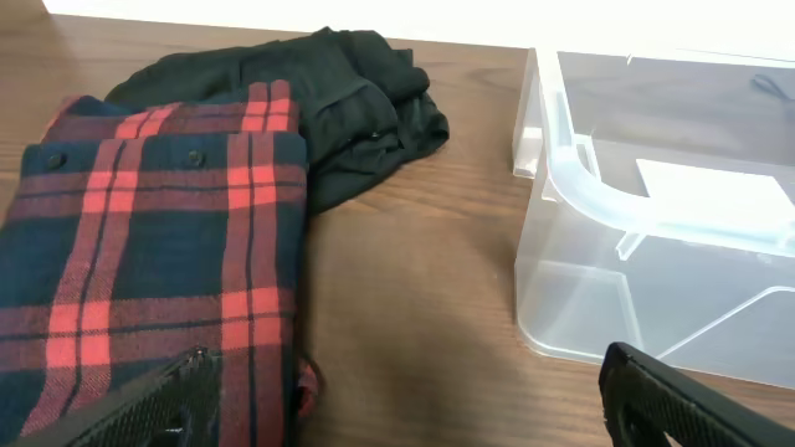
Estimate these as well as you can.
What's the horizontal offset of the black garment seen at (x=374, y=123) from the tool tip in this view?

0.021 meters left.

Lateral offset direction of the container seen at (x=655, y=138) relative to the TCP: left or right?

Right.

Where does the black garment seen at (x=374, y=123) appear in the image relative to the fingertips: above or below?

Above.

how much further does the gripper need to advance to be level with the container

0.322 meters.

